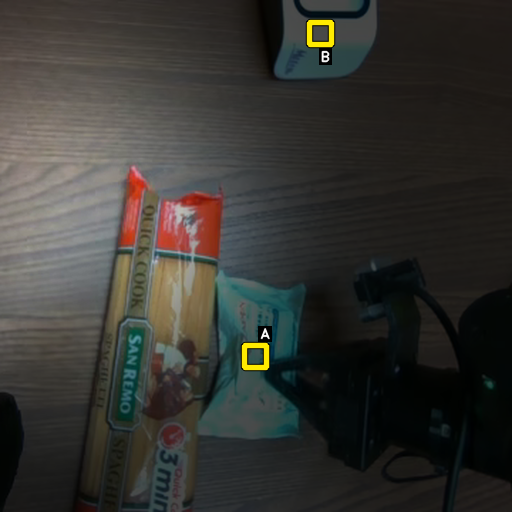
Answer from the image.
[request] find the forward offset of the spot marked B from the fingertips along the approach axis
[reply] 36.7 cm
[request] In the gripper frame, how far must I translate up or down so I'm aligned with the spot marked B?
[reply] 7.1 cm up
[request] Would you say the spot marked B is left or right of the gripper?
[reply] right
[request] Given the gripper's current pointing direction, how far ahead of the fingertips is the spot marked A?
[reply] 22.2 cm
